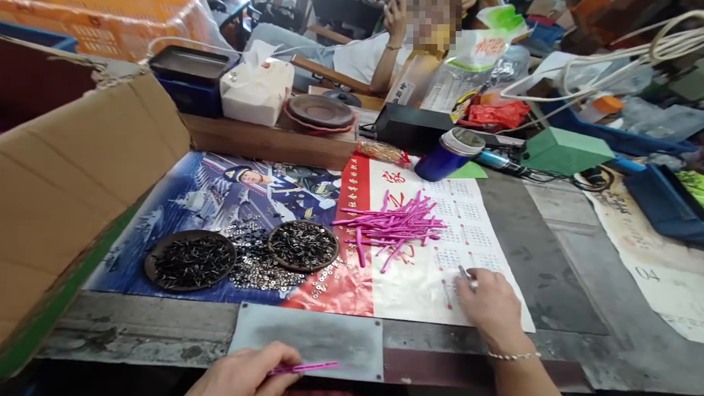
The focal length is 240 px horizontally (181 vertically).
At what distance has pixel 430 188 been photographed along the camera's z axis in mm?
595

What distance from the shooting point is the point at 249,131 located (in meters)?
0.43

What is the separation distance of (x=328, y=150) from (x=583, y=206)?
2.310 feet

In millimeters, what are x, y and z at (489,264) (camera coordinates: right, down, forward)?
(257, 173, 482)

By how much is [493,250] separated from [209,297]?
1.734ft

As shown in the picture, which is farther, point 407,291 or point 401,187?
point 401,187

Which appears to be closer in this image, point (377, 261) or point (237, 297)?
point (237, 297)

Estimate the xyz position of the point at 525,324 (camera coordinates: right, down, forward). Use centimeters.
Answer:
(28.2, 27.6, 40.6)

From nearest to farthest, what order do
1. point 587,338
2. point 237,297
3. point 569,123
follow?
point 237,297, point 587,338, point 569,123

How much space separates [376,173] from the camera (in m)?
0.58

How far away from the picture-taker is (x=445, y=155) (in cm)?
57.7

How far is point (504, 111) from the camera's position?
2.787 feet

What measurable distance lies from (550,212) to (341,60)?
48.50 inches

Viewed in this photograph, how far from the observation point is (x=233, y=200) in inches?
15.96

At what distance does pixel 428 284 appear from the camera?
401 mm

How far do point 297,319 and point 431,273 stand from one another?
253mm

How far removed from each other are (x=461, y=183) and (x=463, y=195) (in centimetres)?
4.9

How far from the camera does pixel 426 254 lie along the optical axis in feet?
1.48

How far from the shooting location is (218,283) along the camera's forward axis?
29.0 cm

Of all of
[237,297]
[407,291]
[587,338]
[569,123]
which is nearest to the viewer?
[237,297]

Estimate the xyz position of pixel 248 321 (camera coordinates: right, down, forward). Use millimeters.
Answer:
(-132, 212, 265)

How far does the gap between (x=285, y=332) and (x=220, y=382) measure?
0.412 ft

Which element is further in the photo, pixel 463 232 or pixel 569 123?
pixel 569 123
